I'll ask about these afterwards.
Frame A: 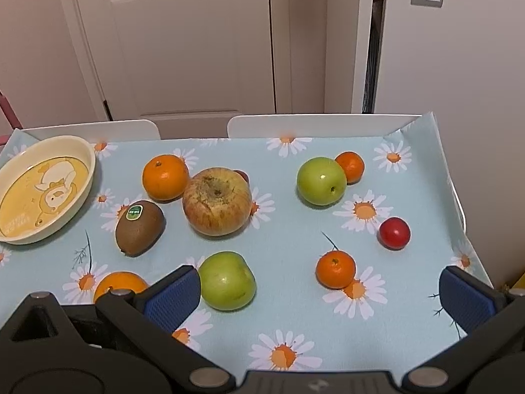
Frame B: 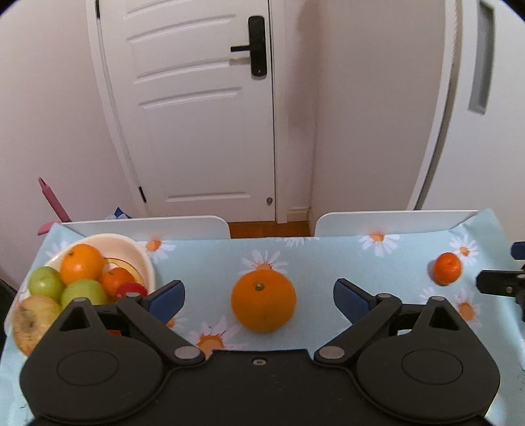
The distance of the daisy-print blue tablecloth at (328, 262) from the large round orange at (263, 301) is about 10.8 cm.
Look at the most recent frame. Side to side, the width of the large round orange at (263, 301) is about 5.8 cm.
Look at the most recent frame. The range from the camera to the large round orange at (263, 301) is 19.7 cm.
